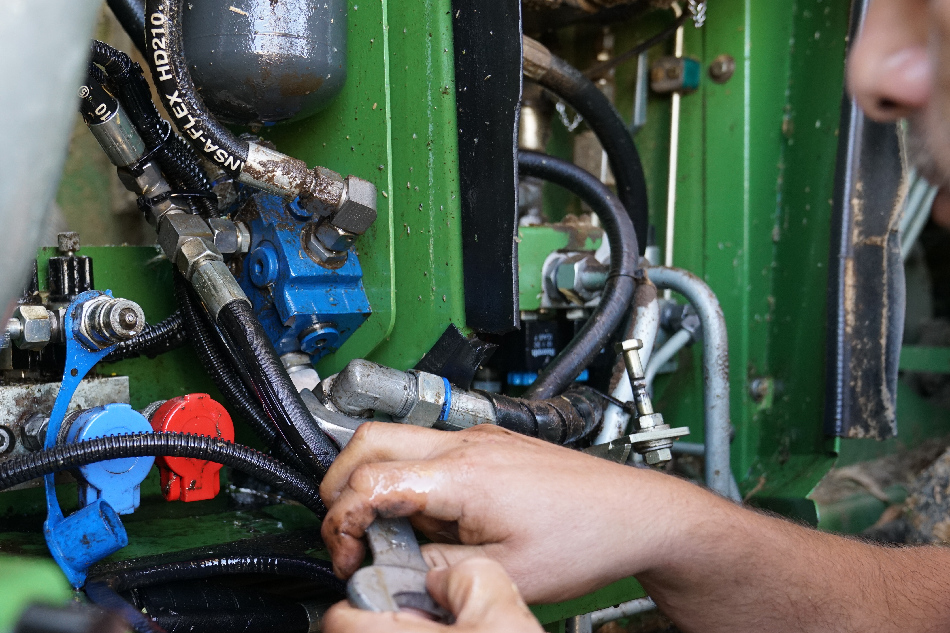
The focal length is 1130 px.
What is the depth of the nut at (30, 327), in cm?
68.0
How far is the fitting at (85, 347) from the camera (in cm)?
63.2
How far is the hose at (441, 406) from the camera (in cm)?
66.5
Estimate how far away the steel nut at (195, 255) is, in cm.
65.2
